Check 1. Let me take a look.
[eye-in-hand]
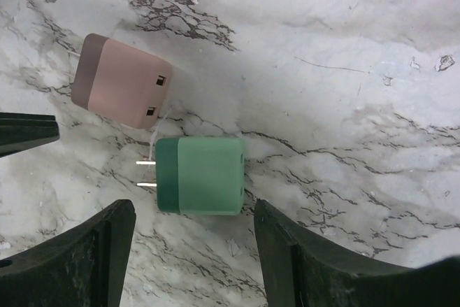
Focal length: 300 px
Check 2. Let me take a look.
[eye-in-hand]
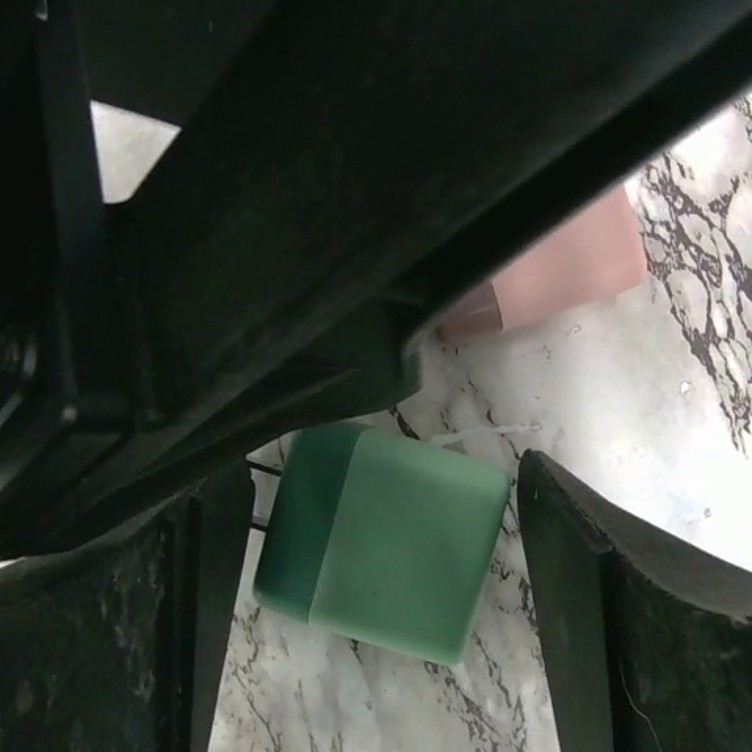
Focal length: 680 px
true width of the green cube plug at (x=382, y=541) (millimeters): 45
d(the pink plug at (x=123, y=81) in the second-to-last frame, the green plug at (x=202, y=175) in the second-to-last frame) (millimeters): 65
